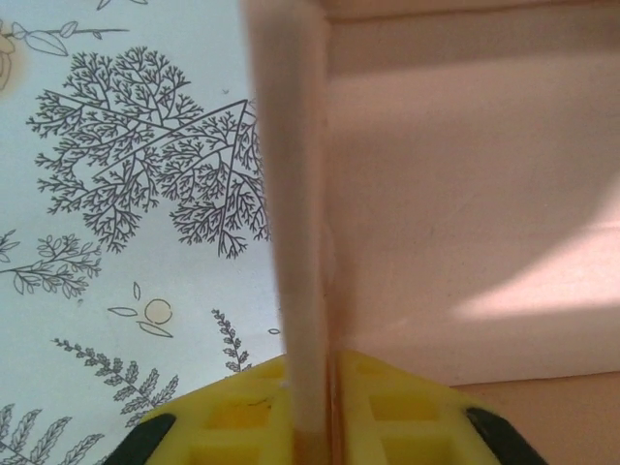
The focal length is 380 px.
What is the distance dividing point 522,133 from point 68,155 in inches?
5.16

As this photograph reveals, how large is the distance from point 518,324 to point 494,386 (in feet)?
0.068

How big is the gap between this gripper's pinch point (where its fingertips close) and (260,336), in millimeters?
25

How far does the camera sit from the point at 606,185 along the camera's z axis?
0.111 meters

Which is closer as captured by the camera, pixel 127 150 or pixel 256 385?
pixel 256 385

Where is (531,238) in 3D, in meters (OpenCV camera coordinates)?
(0.064, 0.002, 0.110)

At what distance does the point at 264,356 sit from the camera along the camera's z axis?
0.363 ft

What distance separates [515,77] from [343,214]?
63 mm

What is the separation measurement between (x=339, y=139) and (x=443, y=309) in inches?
2.30

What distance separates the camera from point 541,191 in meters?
0.110

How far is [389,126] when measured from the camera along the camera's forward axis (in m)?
0.108

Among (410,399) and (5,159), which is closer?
(410,399)

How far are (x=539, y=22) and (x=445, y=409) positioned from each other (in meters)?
0.109

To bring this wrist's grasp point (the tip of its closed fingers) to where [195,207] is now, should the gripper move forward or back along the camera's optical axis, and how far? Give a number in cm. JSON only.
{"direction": "forward", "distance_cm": 1.7}

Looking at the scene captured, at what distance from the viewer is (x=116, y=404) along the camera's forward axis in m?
0.104

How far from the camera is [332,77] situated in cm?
10.9

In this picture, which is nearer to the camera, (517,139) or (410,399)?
(410,399)

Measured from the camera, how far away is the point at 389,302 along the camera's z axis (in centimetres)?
11.0

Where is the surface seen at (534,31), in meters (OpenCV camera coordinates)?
(0.063, -0.058, 0.107)

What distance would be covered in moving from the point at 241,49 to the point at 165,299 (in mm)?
79

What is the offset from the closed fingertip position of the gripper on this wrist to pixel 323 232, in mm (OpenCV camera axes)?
(1, -35, 17)

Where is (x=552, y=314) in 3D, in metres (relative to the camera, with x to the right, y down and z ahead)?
(0.072, 0.024, 0.112)

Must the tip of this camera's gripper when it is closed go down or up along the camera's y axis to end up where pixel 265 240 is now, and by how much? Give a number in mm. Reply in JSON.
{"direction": "up", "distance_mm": 32}

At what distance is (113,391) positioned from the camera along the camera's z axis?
10.4 cm

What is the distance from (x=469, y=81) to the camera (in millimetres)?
107
